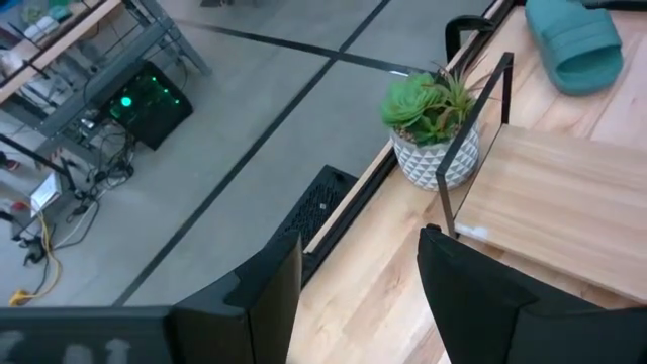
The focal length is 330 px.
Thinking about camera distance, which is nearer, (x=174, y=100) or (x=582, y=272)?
(x=582, y=272)

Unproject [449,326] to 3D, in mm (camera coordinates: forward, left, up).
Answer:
(83, -31, -36)

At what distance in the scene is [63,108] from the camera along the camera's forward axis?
2.368 metres

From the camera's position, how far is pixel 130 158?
2.739 m

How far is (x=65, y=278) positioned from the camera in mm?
2246

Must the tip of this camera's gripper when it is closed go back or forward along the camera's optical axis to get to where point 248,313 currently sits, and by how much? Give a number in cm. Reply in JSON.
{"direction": "back", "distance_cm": 5.2}

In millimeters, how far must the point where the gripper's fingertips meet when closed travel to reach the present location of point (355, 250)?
458

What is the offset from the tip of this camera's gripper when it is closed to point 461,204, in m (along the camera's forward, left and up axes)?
(0.374, -0.189, -0.010)

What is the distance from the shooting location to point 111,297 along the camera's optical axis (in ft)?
6.481

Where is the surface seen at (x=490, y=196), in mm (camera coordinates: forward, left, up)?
(473, -237, -16)

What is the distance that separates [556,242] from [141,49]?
2.942m

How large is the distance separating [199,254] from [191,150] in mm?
924

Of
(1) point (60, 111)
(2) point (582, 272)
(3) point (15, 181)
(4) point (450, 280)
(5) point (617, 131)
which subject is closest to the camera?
(4) point (450, 280)

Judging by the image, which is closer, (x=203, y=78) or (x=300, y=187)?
(x=300, y=187)

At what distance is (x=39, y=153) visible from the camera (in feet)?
8.868

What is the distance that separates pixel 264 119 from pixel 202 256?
1010 mm

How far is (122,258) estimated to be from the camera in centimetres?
212.3

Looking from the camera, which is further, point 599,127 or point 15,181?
point 15,181

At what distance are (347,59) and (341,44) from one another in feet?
0.654

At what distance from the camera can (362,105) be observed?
6.574 ft

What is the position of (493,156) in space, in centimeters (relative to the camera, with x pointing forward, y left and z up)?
(50.4, -25.8, 4.5)

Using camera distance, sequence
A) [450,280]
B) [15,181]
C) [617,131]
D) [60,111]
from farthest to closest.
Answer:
[15,181]
[60,111]
[617,131]
[450,280]

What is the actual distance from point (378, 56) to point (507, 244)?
2.022 m

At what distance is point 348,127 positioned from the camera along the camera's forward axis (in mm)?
1950

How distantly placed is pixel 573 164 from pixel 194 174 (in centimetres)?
223.7

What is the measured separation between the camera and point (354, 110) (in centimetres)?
200.9

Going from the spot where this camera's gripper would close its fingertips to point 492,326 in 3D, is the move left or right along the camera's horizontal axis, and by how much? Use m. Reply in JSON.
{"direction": "right", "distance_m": 0.023}
